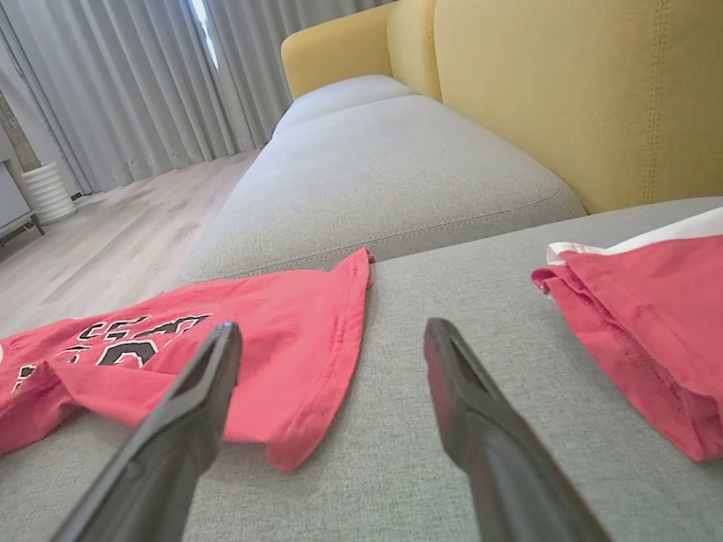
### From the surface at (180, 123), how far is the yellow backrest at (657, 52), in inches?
The surface at (180, 123) and the yellow backrest at (657, 52) are 141.1 inches apart.

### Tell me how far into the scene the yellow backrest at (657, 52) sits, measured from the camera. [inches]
In camera coordinates, the yellow backrest at (657, 52) has a depth of 19.0 inches.

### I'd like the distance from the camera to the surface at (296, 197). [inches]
From the viewpoint of this photo, the surface at (296, 197) is 27.7 inches away.

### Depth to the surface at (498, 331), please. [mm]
The distance from the camera to the surface at (498, 331) is 280 millimeters.

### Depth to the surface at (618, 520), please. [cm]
Looking through the camera, the surface at (618, 520) is about 16.3 centimeters away.

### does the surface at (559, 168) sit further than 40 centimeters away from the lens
yes

